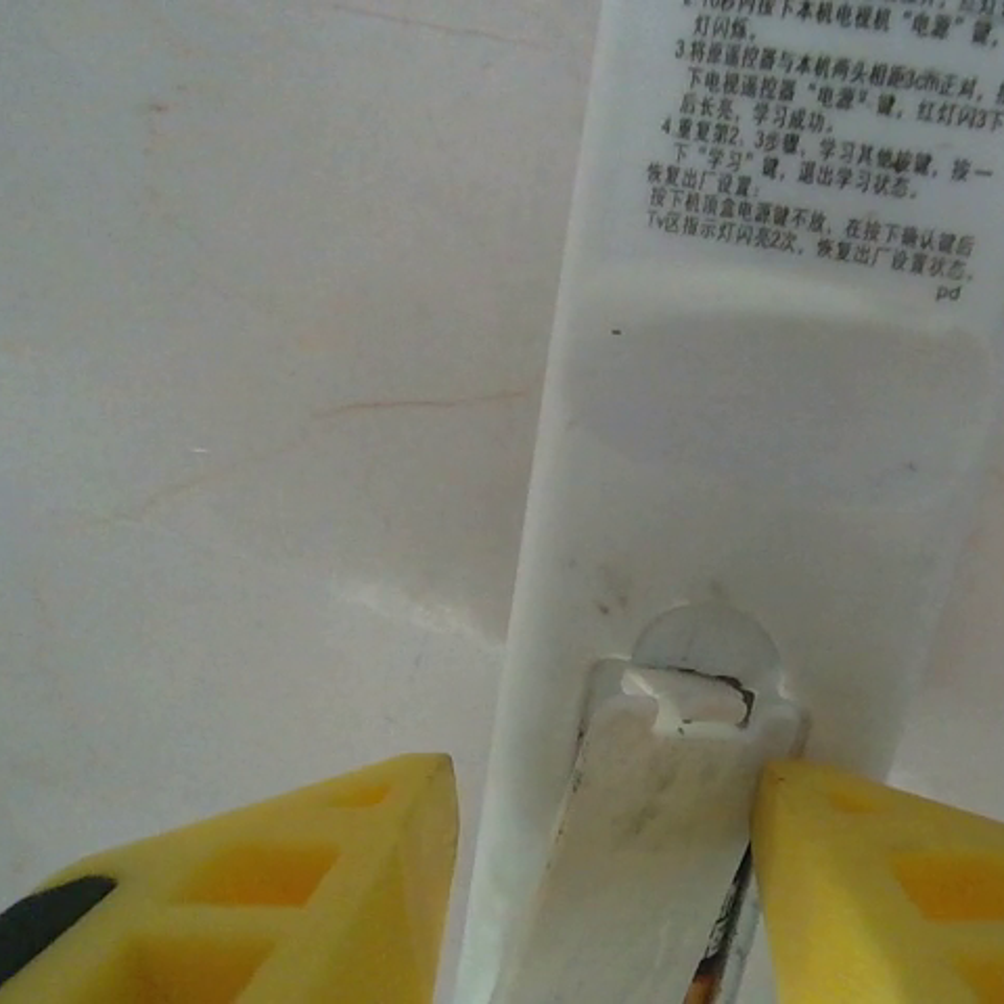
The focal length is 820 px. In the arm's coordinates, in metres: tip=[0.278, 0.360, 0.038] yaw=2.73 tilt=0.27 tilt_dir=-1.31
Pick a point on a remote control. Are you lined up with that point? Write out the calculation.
Remote control: at (789, 400)
Spot straight below the gripper: (608, 795)
Error right in the image ≈ 0.017 m
Error up in the image ≈ 0.046 m
Image right, in the arm's axes = (cos(yaw), sin(yaw)) = (cos(2.73), sin(2.73)) = (-0.916, 0.400)
Image up, in the arm's axes = (-sin(yaw), cos(yaw)) = (-0.400, -0.916)
Move = error right × image right + error up × image up = 0.017 × (-0.916, 0.400) + 0.046 × (-0.400, -0.916) = (-0.034, -0.035) m
Target = tip + move = (0.278, 0.360) + (-0.034, -0.035) = (0.244, 0.325) m
Distance to move = √((-0.034)² + (-0.035)²) = 0.049 m
Lined up (within 0.02 m)? 0.049 ≥ 0.02, so no
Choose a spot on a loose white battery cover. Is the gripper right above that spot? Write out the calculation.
Loose white battery cover: at (664, 839)
Spot straight below the gripper: (608, 795)
Error right in the image ≈ 0.007 m
Error up in the image ≈ -0.003 m
Image right, in the arm's axes = (cos(yaw), sin(yaw)) = (cos(2.73), sin(2.73)) = (-0.916, 0.400)
Image up, in the arm's axes = (-sin(yaw), cos(yaw)) = (-0.400, -0.916)
Move = error right × image right + error up × image up = 0.007 × (-0.916, 0.400) + (-0.003) × (-0.400, -0.916) = (-0.005, 0.006) m
Target = tip + move = (0.278, 0.360) + (-0.005, 0.006) = (0.273, 0.366) m
Distance to move = √((-0.005)² + 0.006²) = 0.008 m
Lined up (within 0.02 m)? 0.008 < 0.02, so yes
